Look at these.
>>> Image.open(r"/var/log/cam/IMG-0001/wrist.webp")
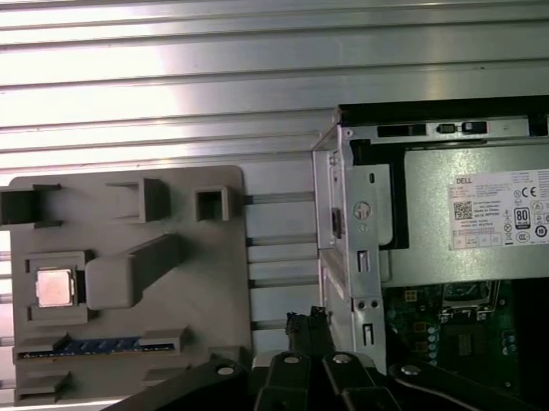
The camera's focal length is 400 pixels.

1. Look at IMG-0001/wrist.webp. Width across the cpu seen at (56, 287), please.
1.3 in
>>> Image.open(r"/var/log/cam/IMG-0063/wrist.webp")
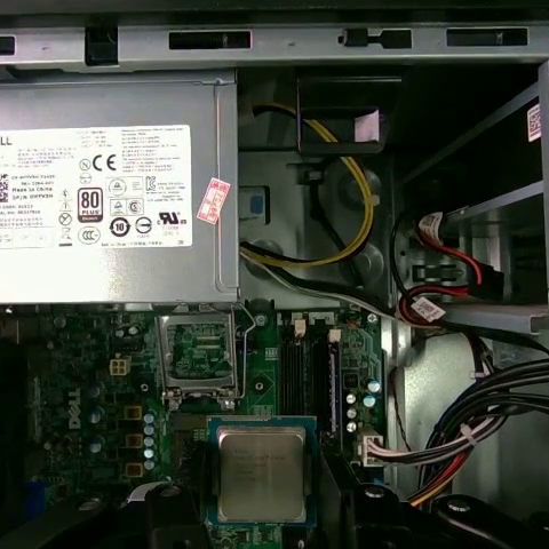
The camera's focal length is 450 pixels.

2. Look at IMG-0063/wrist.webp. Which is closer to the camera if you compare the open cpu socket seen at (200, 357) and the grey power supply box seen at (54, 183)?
the grey power supply box
